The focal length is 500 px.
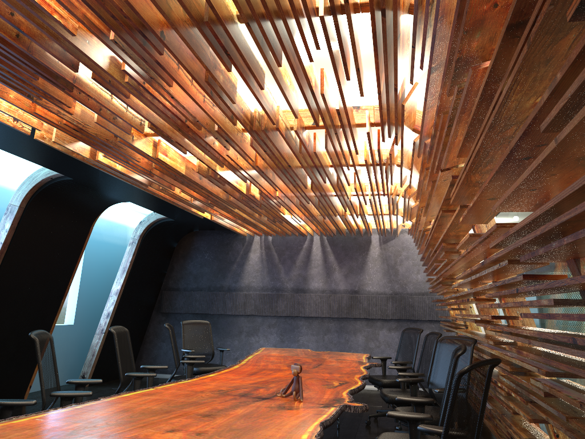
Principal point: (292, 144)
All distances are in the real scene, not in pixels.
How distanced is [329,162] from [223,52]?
3.08 meters

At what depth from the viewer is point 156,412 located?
10.1 ft

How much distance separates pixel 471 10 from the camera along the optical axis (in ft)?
6.80

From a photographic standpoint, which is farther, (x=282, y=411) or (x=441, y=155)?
(x=441, y=155)

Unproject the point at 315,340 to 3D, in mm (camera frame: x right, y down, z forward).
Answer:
(466, 3960, 10093)

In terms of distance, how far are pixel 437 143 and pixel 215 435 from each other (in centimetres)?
239

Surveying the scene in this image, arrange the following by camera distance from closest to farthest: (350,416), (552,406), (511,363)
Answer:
(552,406), (511,363), (350,416)

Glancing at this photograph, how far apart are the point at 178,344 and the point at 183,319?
50 cm

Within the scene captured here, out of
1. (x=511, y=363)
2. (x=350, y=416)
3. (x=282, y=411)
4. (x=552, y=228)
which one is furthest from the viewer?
(x=350, y=416)

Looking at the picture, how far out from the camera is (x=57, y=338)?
9.09 meters

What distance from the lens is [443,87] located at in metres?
2.92

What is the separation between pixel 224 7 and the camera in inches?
109

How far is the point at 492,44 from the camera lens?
2410mm

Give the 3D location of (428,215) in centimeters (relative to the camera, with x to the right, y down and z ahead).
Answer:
(154, 80, 566)

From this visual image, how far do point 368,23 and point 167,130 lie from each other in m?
2.00

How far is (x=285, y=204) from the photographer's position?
24.6ft

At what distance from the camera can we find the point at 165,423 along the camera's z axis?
2.80m

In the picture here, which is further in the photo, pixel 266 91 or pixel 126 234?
pixel 126 234

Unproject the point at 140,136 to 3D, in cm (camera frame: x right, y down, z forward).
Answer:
(-152, -8, 501)

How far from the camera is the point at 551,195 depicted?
2.19 m

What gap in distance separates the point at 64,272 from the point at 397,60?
6.81m

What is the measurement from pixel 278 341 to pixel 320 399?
690 cm

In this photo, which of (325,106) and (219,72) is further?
(325,106)
